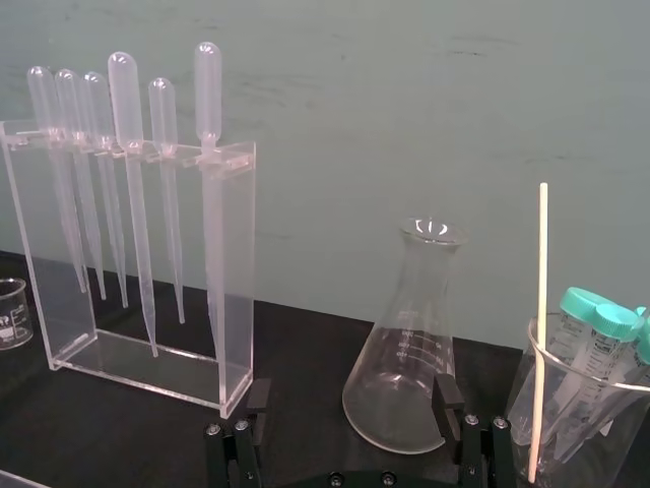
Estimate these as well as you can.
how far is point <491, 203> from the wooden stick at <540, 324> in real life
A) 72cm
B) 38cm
B
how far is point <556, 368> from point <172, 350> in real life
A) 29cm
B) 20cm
A
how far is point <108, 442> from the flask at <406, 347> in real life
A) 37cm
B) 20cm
B
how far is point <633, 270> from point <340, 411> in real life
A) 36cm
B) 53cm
B
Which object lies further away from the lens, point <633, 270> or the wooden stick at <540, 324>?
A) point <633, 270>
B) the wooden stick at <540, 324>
A
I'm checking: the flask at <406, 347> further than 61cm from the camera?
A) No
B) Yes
A
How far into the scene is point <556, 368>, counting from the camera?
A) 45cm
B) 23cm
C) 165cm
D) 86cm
B
